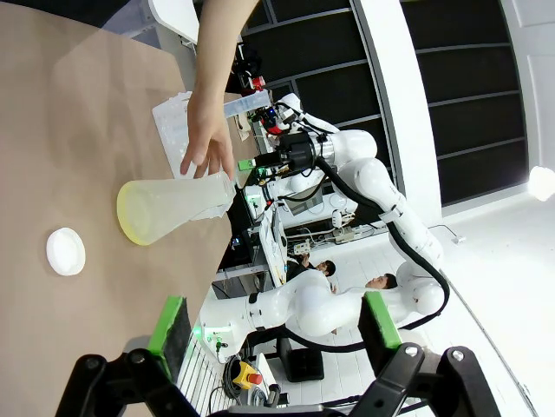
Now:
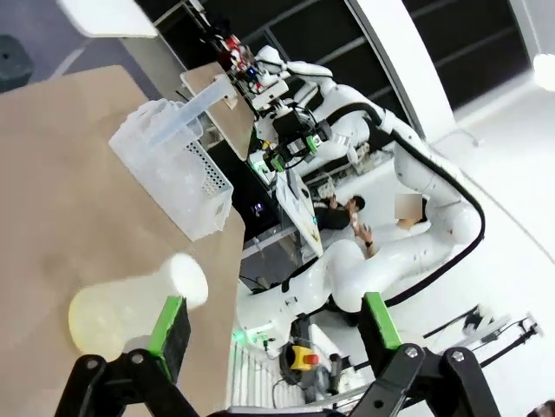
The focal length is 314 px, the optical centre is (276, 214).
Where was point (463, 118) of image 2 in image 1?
[450, 215]
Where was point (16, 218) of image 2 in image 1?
[71, 119]
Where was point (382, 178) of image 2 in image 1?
[358, 252]
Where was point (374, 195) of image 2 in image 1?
[345, 264]
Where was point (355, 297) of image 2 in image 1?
[318, 323]
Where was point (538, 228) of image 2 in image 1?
[496, 328]
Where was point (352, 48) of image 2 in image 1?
[365, 120]
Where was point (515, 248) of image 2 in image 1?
[470, 342]
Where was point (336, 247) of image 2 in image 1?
[307, 275]
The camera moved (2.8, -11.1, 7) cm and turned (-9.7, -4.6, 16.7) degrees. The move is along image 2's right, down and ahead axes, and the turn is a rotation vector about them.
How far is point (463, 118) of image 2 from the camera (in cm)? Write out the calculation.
In image 1: (450, 215)
Lens distortion: too large to triangulate
Estimated depth: about 446.4 cm
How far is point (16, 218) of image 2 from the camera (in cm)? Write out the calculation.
In image 1: (71, 119)
Lens distortion: too large to triangulate
Estimated depth: about 28.7 cm
